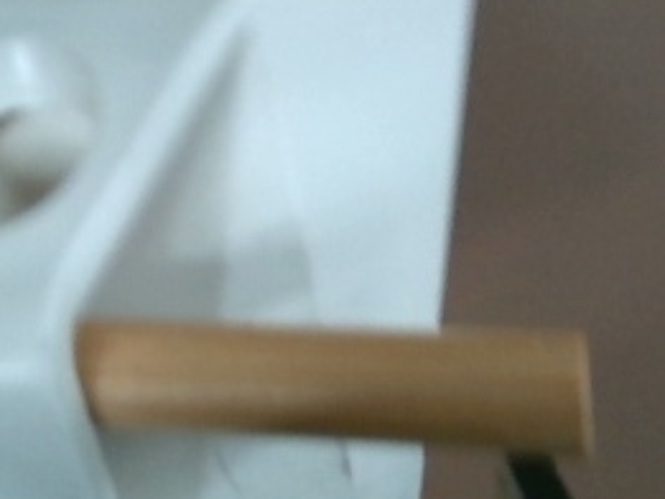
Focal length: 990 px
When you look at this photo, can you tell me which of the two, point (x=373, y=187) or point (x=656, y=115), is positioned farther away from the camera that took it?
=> point (x=656, y=115)
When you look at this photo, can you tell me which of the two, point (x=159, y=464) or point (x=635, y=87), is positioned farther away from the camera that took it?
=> point (x=635, y=87)
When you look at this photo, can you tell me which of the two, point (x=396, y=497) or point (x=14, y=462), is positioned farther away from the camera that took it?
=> point (x=396, y=497)
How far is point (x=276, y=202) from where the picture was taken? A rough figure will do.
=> 108 millimeters
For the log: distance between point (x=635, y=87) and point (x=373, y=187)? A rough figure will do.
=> 287 millimeters
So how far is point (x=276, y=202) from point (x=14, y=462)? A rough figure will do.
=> 37 millimeters
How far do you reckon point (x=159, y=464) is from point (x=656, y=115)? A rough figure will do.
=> 316 millimeters
